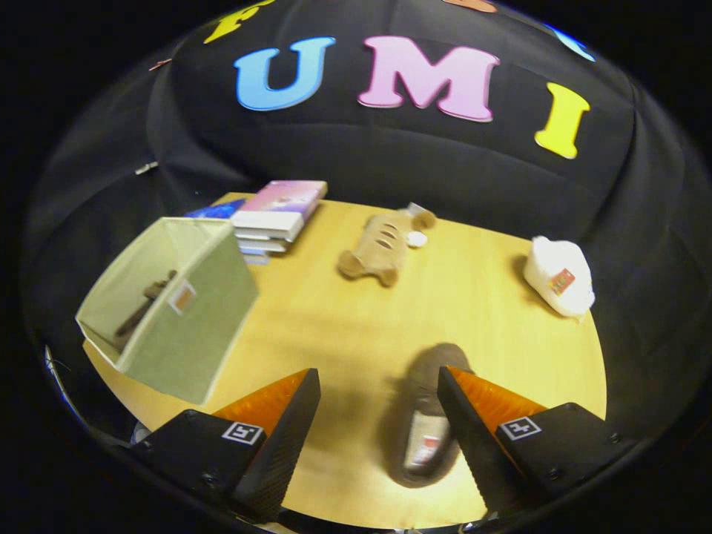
Between the open green fabric storage box at <173, 311> and the tan plush toy at <377, 248>, the one lying at greater depth is the tan plush toy.
Depth comparison of the white cap at <559, 276> and the spot at pixel <379, 206>: the farther is the spot at pixel <379, 206>.
Along the camera's viewing axis, the wooden table at <344, 319> is 39.0 centimetres out.
Going straight from the tan plush toy at <377, 248> to the wooden table at <344, 319> covers 15.6 centimetres.
The spot at pixel <314, 352> is at a depth of 34.2 centimetres.
By my estimate, the spot at pixel <328, 252> is 52.3 centimetres from the camera.
